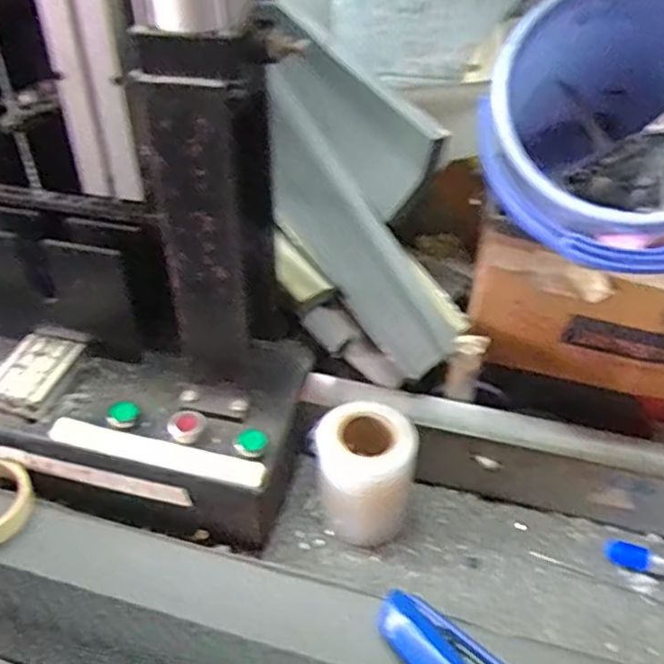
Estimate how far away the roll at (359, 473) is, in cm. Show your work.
Edge pixels: (365, 401), (365, 547)
True span ≈ 12.8 cm
Span in pixels = 547 - 401 = 146 px
Focal length ≈ 690 px
Depth = focal length * true span / span in pixels = 690 * 12.8 / 146 = 60.5 cm
